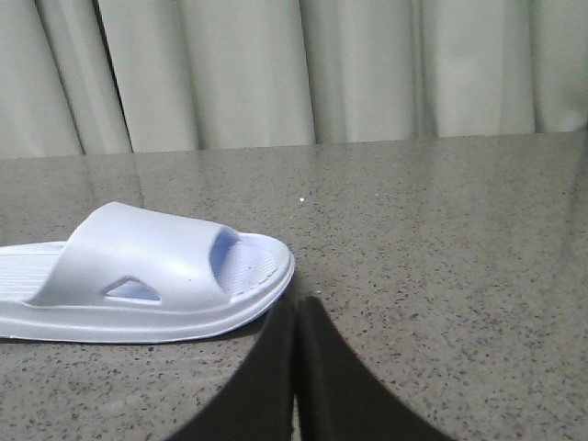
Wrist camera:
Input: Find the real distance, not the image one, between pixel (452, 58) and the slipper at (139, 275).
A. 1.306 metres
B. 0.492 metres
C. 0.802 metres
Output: B
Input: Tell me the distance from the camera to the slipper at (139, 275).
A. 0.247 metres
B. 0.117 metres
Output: A
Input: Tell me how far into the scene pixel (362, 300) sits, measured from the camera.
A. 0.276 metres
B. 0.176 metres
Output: A
